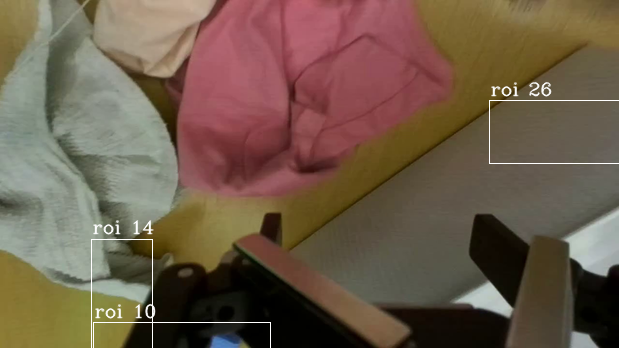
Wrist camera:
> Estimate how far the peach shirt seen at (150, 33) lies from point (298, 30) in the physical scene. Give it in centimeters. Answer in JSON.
{"result_cm": 10.3}
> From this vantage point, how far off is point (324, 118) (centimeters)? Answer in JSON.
{"result_cm": 29.1}
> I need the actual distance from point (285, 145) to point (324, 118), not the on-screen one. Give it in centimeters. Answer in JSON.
{"result_cm": 4.0}
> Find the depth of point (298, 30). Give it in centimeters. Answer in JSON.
{"result_cm": 26.5}
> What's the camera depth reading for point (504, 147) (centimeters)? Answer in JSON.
{"result_cm": 26.4}
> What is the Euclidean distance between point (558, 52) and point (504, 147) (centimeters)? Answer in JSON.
{"result_cm": 10.1}
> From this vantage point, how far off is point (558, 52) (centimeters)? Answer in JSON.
{"result_cm": 28.9}
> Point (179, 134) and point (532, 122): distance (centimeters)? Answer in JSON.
{"result_cm": 26.9}
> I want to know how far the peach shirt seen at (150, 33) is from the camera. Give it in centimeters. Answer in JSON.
{"result_cm": 24.4}
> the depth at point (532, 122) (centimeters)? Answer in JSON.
{"result_cm": 26.4}
